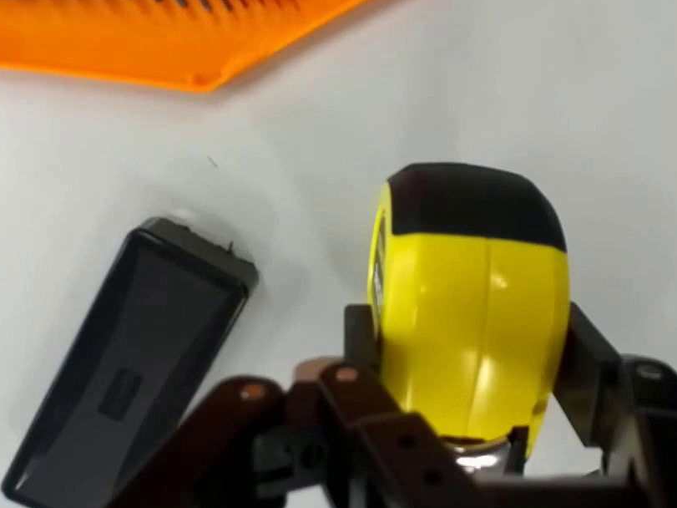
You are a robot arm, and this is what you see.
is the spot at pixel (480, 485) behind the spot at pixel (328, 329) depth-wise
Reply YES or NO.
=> NO
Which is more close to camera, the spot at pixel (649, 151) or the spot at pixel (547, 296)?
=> the spot at pixel (547, 296)
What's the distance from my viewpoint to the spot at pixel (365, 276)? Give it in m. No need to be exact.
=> 0.25 metres
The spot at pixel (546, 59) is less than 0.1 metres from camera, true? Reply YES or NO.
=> NO
